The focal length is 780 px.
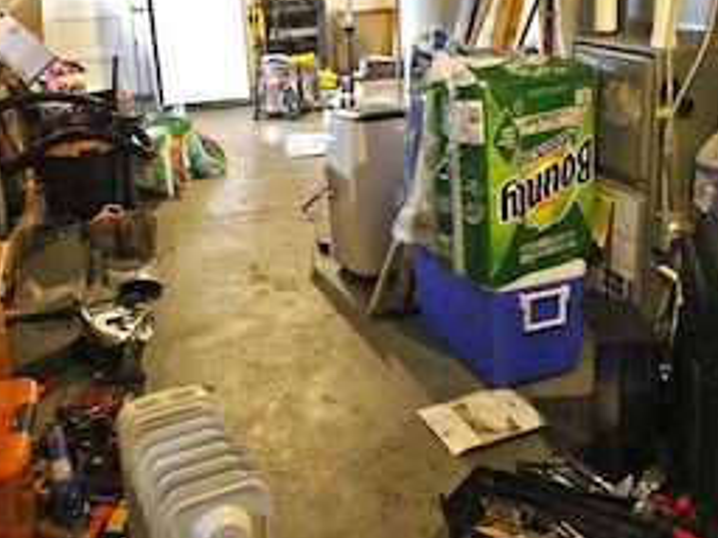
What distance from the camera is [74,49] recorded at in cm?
741

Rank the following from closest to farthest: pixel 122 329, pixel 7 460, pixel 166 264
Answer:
pixel 7 460
pixel 122 329
pixel 166 264

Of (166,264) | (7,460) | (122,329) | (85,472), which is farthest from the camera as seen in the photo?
(166,264)

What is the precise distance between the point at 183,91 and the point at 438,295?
16.1 ft

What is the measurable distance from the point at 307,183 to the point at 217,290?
1.52m

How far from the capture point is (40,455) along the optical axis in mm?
2239

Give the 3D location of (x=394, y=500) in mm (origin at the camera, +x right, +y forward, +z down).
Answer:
(97, 2099, 572)

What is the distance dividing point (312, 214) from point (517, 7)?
1536mm

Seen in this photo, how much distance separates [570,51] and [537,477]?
171cm

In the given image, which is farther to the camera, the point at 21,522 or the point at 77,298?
the point at 77,298

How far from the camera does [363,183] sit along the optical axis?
3.09 m

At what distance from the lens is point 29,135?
13.6ft

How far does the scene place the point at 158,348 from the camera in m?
2.91

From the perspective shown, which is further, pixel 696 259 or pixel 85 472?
pixel 85 472

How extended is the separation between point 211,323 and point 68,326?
519mm

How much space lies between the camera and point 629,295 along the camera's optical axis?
2.69 meters

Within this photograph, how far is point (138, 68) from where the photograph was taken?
730 centimetres

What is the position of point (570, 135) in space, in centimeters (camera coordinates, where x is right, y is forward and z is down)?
(66, 233, -42)

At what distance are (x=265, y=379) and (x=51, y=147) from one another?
1.81 metres

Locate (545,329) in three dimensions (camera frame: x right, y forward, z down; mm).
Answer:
(597, 2491, 176)

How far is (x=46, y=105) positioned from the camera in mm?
4334

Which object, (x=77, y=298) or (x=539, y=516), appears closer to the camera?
(x=539, y=516)

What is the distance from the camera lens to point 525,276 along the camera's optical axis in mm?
2427
